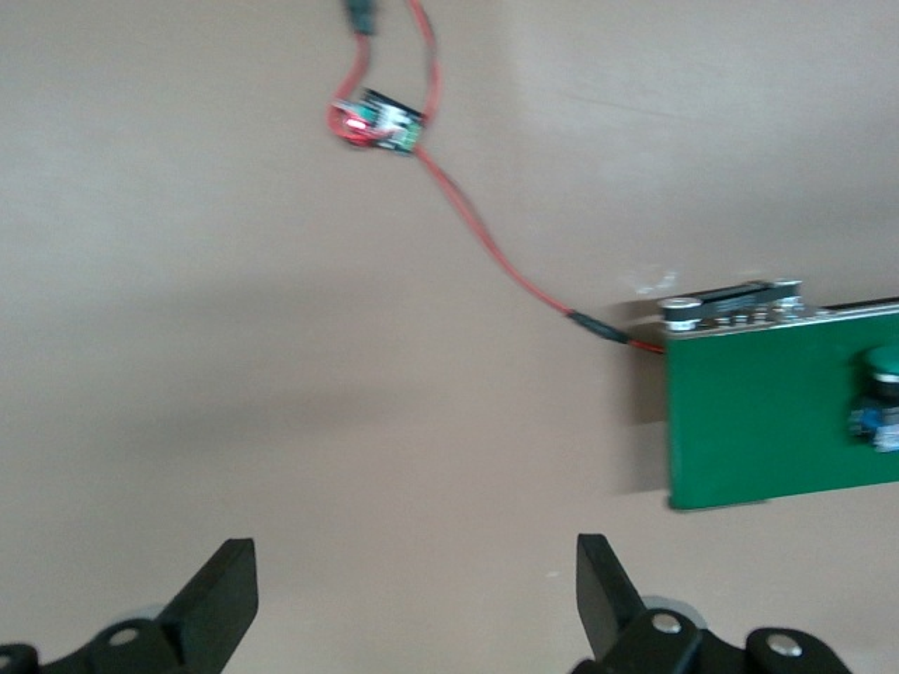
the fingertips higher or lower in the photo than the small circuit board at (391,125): lower
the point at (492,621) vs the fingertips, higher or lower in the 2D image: lower
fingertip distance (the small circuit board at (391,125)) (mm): 350
